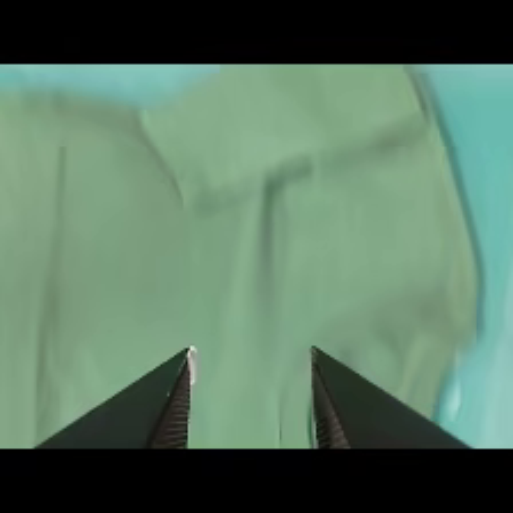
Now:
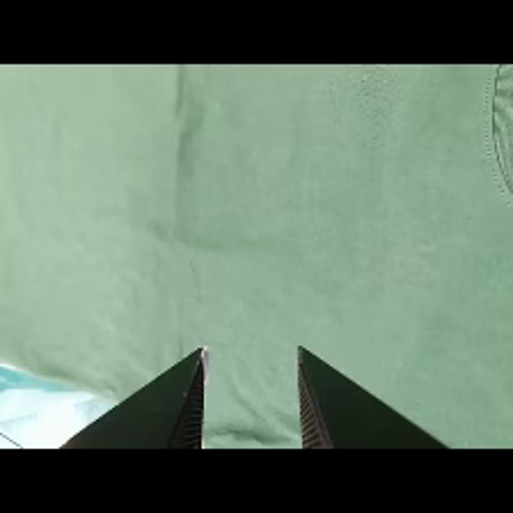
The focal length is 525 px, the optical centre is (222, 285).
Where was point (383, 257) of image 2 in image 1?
out of view
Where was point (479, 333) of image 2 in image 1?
out of view
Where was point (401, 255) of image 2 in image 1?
out of view
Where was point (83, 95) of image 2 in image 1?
out of view
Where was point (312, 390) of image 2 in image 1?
on the gripper
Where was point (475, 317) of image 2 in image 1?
out of view
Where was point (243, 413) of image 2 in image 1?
out of view
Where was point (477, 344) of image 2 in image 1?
out of view
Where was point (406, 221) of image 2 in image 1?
out of view
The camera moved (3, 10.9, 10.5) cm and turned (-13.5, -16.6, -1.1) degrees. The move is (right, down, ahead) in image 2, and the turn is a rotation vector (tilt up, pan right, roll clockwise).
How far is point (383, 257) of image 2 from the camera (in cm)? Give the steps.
In image 1: out of view, so can't triangulate
Depth by eye ≈ 27.8 cm
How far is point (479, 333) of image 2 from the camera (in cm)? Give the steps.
In image 1: out of view, so can't triangulate
Depth by eye ≈ 25.7 cm
